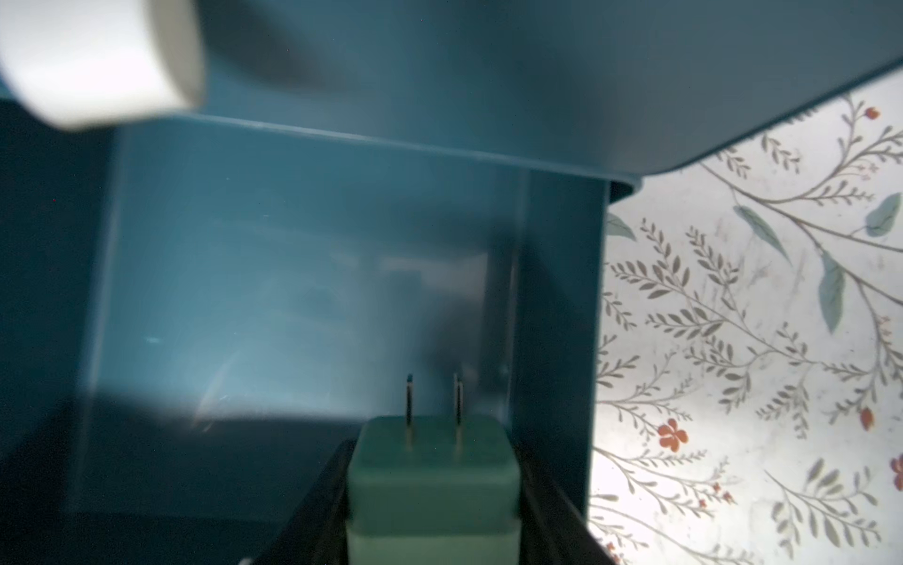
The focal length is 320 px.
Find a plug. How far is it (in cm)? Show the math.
Pixel: (433, 488)
Edges: (348, 470), (519, 470)
Apparent size = 519 - 348 = 171 px
True size ~ 3.7 cm
Depth = focal length * true size / apparent size = 320 * 3.7 / 171 = 6.9 cm
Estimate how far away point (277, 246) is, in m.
0.138
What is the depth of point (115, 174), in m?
0.131
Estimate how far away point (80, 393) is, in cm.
12.6
